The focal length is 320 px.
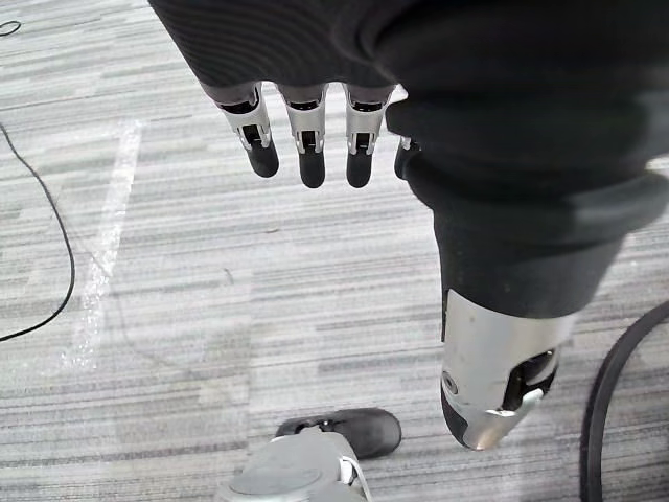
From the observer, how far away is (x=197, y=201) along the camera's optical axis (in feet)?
2.034

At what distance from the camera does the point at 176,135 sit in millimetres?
704

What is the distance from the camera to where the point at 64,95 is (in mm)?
788

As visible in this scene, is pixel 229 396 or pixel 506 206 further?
pixel 229 396

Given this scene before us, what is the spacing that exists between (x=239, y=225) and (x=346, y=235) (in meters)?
0.203

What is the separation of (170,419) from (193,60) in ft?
1.716

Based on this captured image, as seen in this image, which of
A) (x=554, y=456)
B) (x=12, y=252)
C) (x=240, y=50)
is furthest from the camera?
(x=12, y=252)

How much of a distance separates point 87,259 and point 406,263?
580 mm

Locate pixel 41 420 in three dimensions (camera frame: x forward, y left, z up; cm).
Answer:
(46.6, 45.7, -24.1)

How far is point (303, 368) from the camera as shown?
487mm

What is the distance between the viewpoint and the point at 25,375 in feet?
1.622

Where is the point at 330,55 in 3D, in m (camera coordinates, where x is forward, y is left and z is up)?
(0.070, 0.003, 0.045)

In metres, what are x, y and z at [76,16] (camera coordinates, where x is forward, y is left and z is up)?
(0.959, 0.835, 0.760)

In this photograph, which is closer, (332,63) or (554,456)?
(332,63)

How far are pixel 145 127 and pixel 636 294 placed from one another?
3.340 feet

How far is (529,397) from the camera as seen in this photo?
0.084 meters

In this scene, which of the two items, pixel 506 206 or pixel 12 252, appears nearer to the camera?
pixel 506 206

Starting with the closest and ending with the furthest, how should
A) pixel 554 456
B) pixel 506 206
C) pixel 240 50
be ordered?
1. pixel 506 206
2. pixel 240 50
3. pixel 554 456

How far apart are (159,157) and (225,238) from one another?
10.66 inches

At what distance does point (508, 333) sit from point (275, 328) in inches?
18.87

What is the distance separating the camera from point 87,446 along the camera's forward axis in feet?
1.476

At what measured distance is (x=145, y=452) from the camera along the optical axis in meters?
0.445

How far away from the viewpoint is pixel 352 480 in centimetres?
24.2
